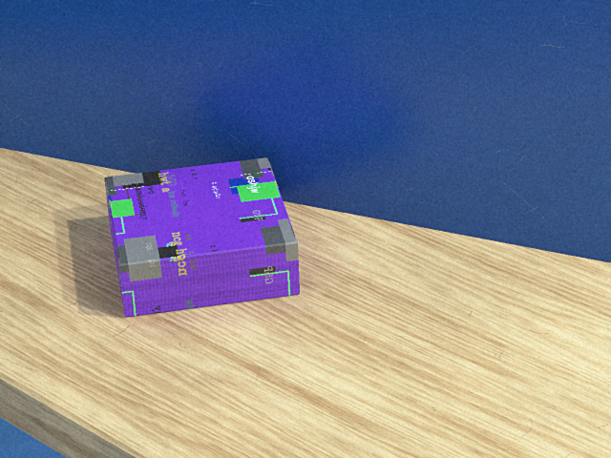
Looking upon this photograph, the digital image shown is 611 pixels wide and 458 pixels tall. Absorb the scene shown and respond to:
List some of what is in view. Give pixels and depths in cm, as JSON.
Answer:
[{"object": "box", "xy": [200, 237], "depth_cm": 82.5}]

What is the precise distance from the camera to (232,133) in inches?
35.64

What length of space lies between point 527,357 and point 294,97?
19.6cm

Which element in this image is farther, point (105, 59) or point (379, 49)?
point (105, 59)

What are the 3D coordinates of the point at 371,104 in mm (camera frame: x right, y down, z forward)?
(35, -65, 860)

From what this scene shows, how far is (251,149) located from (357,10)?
0.112 metres

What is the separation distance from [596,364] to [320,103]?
0.207m

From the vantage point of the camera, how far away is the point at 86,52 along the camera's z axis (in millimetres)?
917

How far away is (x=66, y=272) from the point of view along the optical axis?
0.860 metres

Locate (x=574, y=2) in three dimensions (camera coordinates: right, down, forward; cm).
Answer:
(12.8, -10.8, 78.6)

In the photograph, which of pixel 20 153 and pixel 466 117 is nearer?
pixel 466 117

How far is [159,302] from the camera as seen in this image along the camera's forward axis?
822 mm

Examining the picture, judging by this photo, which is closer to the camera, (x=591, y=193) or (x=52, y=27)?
(x=591, y=193)

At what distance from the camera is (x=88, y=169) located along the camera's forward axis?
0.953m

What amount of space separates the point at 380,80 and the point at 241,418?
20.3cm

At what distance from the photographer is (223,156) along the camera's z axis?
91.6 centimetres

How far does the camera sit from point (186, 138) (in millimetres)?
920

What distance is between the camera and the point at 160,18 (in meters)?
0.885
